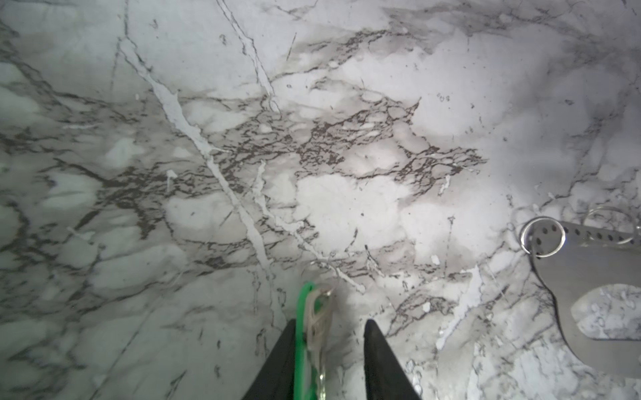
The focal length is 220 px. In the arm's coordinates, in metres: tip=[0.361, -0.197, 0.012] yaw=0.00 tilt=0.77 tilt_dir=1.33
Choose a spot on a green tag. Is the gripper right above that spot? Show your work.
Green tag: at (300, 347)
Where the gripper would land: (326, 333)
Gap right in the picture ~ -0.013 m
Gap up in the picture ~ -0.001 m
Picture right, in the arm's axes = (cos(yaw), sin(yaw)) = (cos(0.00), sin(0.00)) = (1.000, 0.000)
Picture up, in the arm's axes = (-sin(yaw), cos(yaw)) = (0.000, 1.000)
Move = gap right * picture right + gap up * picture up = -0.013 * (1.000, 0.000) + (-0.001) * (0.000, 1.000) = (-0.013, -0.001) m
Target = tip + move = (0.361, -0.197) + (-0.013, -0.001) = (0.348, -0.198) m
Length of the move = sqrt((-0.013)**2 + (-0.001)**2) = 0.013 m
Lined up (within 0.02 m)? 0.013 < 0.02, so yes
